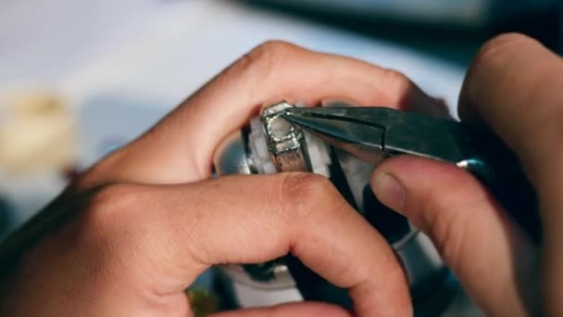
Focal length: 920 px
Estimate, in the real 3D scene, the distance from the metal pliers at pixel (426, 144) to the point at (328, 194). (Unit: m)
Approx. 0.028 m.
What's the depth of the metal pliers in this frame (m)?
Approx. 0.219 m.
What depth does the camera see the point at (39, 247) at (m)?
Approx. 0.256 m.
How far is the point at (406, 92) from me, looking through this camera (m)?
Approx. 0.276 m.
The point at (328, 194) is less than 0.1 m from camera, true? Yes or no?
No.
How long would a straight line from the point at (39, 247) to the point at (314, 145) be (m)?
Approx. 0.083 m.
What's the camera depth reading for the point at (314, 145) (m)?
Approx. 0.238 m.
